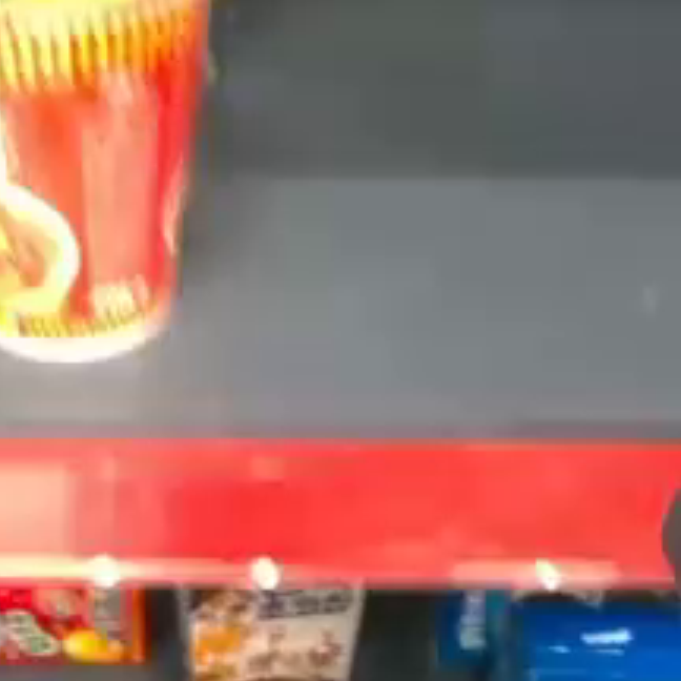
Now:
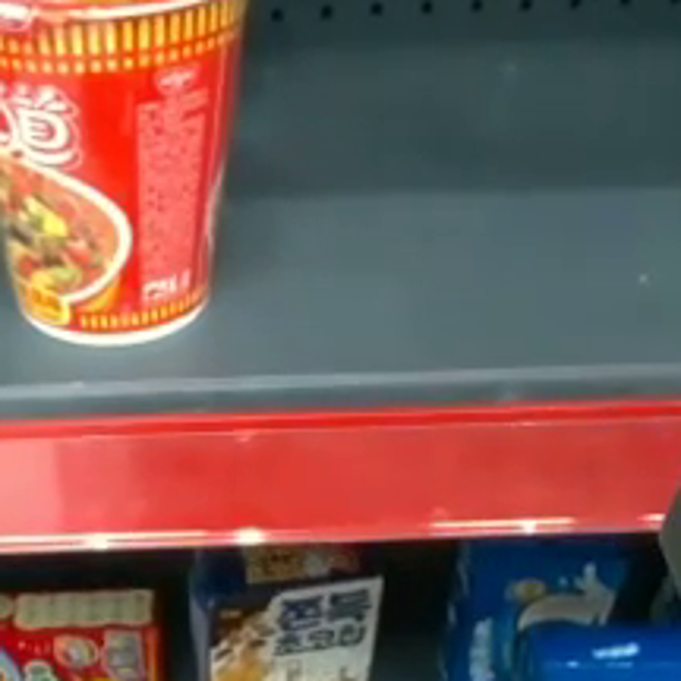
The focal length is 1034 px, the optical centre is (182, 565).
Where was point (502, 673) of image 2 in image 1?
[492, 643]
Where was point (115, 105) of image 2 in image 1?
[54, 112]
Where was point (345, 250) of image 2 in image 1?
[328, 246]
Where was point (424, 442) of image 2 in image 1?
[391, 482]
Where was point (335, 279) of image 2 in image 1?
[313, 282]
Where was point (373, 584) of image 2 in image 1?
hidden
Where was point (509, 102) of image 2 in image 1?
[530, 62]
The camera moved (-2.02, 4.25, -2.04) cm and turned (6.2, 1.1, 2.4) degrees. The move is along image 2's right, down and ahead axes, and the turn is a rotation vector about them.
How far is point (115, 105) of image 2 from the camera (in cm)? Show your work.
In image 1: (54, 112)
Lens distortion: small
Without the rotation = (54, 112) rotated by (-6.2, -1.1, -2.4) degrees = (23, 245)
Parallax in y = 245 - 105 = 140 px
Pixels from centre = 245 - 565 = -320 px
Depth = (focal length · move down - pixels from centre · move ahead) / parallax = (1034 · 4.25 - (-320) · (-2.04)) / 140 = (4394.5 - 652.8) / 140 = 3741.7 / 140 = 26.7 cm
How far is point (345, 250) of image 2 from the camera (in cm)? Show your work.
In image 1: (328, 246)
Lens distortion: small
Without the rotation = (328, 246) rotated by (-6.2, -1.1, -2.4) degrees = (293, 360)
Parallax in y = 360 - 250 = 110 px
Pixels from centre = 360 - 565 = -205 px
Depth = (focal length · move down - pixels from centre · move ahead) / parallax = (1034 · 4.25 - (-205) · (-2.04)) / 110 = (4394.5 - 418.2) / 110 = 3976.3 / 110 = 36.1 cm
